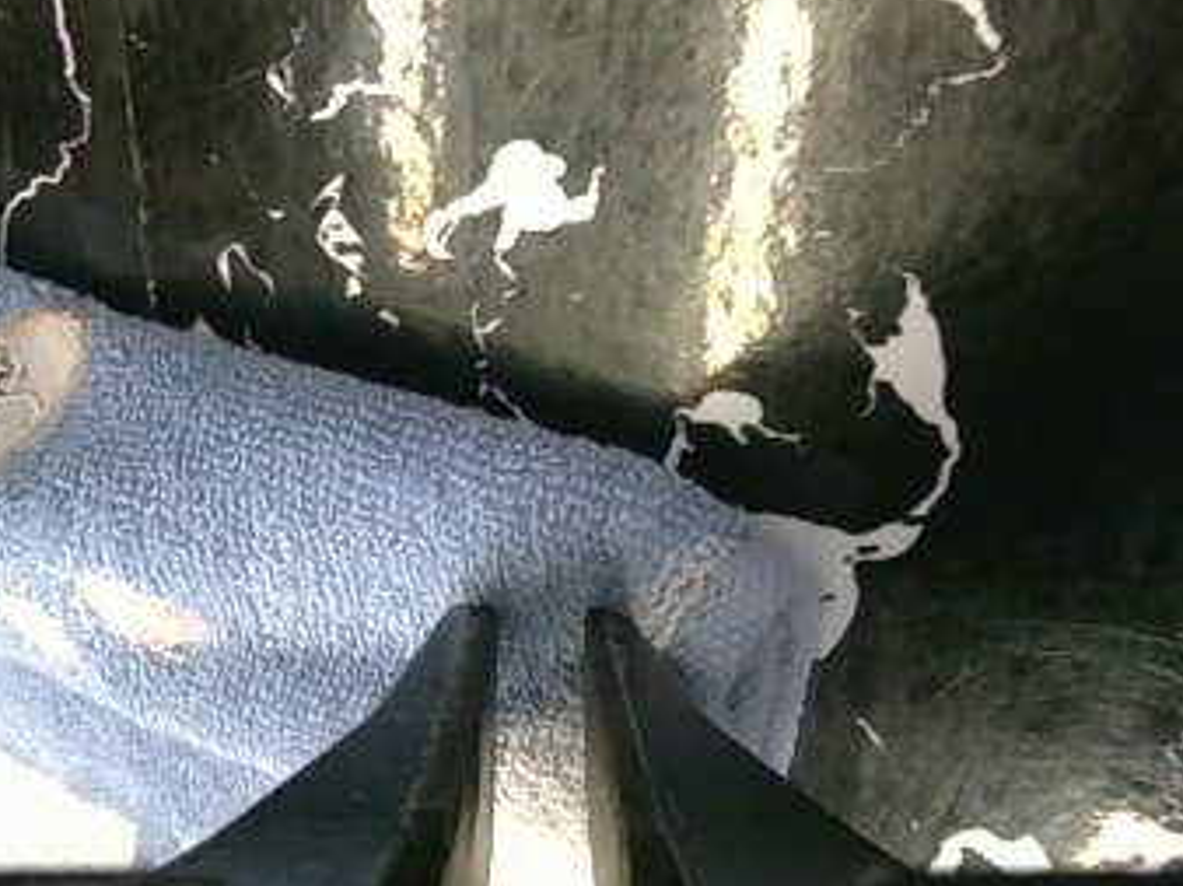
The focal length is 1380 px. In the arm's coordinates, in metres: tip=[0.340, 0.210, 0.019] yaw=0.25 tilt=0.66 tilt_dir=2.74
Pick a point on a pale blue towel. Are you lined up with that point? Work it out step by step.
Pale blue towel: pixel (155, 551)
Where the gripper would land if lowered straight down: (536, 641)
Offset right in the picture ≈ -0.045 m
Offset up in the picture ≈ 0.004 m
Picture right, in the arm's axes = (cos(yaw), sin(yaw)) = (cos(0.25), sin(0.25)) = (0.969, 0.247)
Picture up, in the arm's axes = (-sin(yaw), cos(yaw)) = (-0.247, 0.969)
Move = offset right × picture right + offset up × picture up = -0.045 × (0.969, 0.247) + 0.004 × (-0.247, 0.969) = (-0.045, -0.007) m
Target = tip + move = (0.340, 0.210) + (-0.045, -0.007) = (0.295, 0.203) m
Distance to move = √((-0.045)² + (-0.007)²) = 0.046 m
Lined up (within 0.02 m)? 0.046 ≥ 0.02, so no
